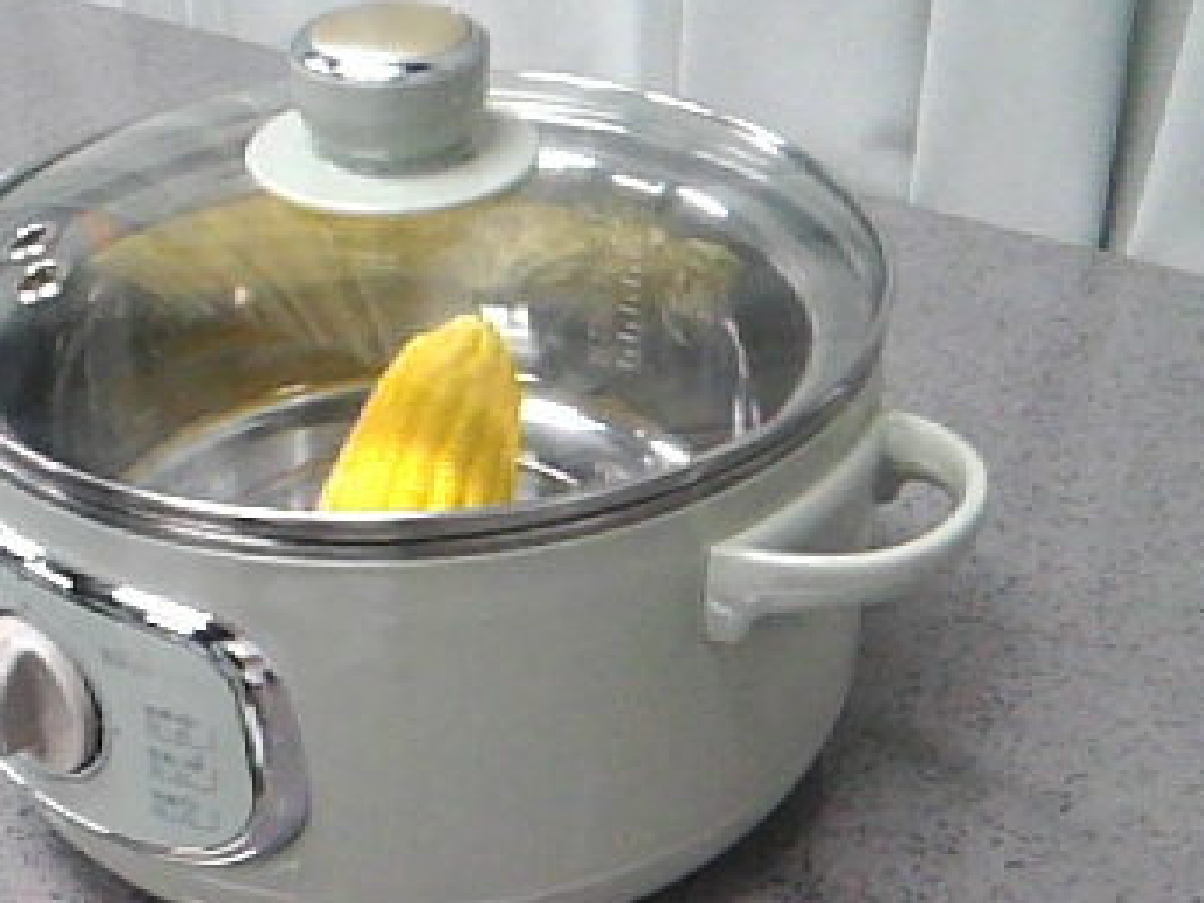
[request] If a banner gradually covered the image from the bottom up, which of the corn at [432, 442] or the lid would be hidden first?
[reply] The corn
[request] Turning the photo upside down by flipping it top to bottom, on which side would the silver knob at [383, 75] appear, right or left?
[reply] Left
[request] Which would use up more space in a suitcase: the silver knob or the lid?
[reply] The lid
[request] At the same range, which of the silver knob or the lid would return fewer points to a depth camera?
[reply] The silver knob
